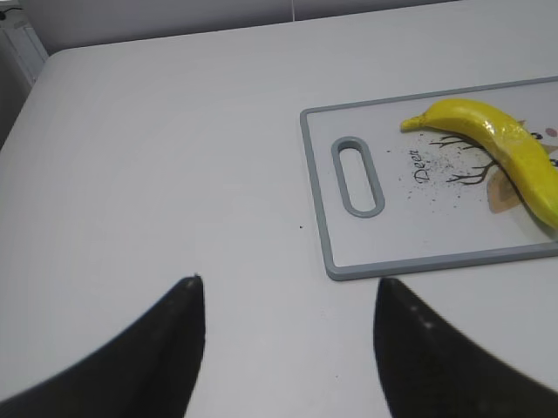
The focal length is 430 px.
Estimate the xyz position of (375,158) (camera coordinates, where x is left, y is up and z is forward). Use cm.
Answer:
(-9.9, 4.0, 45.3)

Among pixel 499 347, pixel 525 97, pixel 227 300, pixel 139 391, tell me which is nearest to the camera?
pixel 139 391

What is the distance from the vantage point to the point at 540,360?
0.318 metres

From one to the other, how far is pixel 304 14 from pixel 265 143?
11.57 inches

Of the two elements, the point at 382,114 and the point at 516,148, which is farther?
the point at 382,114

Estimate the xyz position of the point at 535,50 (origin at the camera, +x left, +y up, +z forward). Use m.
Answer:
(-0.323, 0.186, 0.549)

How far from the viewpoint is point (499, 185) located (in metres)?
0.415

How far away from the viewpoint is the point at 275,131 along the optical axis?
1.642 ft

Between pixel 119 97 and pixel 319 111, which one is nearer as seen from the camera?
pixel 319 111

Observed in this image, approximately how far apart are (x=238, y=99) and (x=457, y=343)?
493 millimetres

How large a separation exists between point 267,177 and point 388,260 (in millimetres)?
156

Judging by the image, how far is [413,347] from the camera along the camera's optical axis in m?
0.089

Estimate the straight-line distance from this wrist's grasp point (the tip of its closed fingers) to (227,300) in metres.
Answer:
0.263

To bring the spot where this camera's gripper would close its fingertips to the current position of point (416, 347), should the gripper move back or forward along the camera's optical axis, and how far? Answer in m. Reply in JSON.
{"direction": "back", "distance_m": 0.033}

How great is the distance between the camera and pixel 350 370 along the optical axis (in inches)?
12.81

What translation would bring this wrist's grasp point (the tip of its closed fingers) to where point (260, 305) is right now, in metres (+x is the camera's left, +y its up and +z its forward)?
(0.021, -0.061, 0.245)

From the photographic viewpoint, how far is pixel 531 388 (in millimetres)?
69

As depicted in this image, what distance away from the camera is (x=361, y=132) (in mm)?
479

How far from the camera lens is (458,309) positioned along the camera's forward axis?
348 mm

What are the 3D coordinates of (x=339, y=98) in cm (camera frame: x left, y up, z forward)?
(-7.1, 12.0, 52.7)

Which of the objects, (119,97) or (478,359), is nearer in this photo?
(478,359)

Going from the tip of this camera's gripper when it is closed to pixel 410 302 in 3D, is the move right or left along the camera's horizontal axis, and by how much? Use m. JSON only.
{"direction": "right", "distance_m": 0.028}

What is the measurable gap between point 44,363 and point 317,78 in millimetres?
427

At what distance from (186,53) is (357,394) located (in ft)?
1.663

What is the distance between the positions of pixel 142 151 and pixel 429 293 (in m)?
0.346

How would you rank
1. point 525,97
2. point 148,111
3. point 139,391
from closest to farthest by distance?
1. point 139,391
2. point 525,97
3. point 148,111

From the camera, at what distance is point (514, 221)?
0.389m
